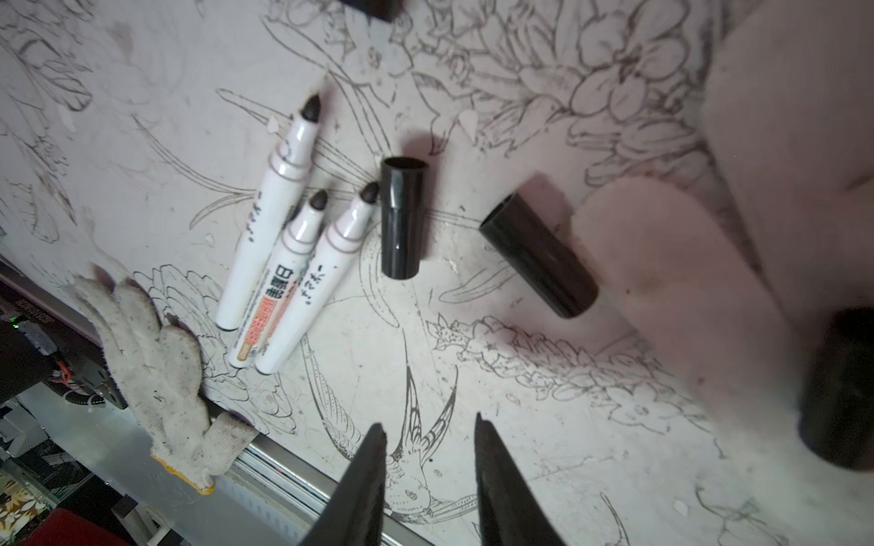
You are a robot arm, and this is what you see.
(1) how far forward must the claw go to be level with the marker pen at x=289, y=162
(A) 6.1 centimeters
(B) 1.5 centimeters
(C) 2.4 centimeters
(D) 3.8 centimeters
Solution: (D) 3.8 centimeters
(2) In the approach direction, what's the distance between the fingertips and the black pen cap at x=544, y=262?
Solution: 1.1 centimeters
(3) Relative to the gripper's current aim, how far over and up or down is the black pen cap at x=544, y=262?
(A) 3.2 centimeters to the left, 5.2 centimeters down
(B) 3.2 centimeters to the right, 5.2 centimeters up
(C) 3.2 centimeters to the left, 5.2 centimeters up
(D) 3.2 centimeters to the right, 5.2 centimeters down
Solution: (B) 3.2 centimeters to the right, 5.2 centimeters up
(4) Please give the horizontal and the vertical move that line up the jaws with the marker pen at x=289, y=162.
(A) 4.2 centimeters to the right, 7.1 centimeters down
(B) 4.2 centimeters to the left, 7.1 centimeters up
(C) 4.2 centimeters to the right, 7.1 centimeters up
(D) 4.2 centimeters to the left, 7.1 centimeters down
Solution: (B) 4.2 centimeters to the left, 7.1 centimeters up
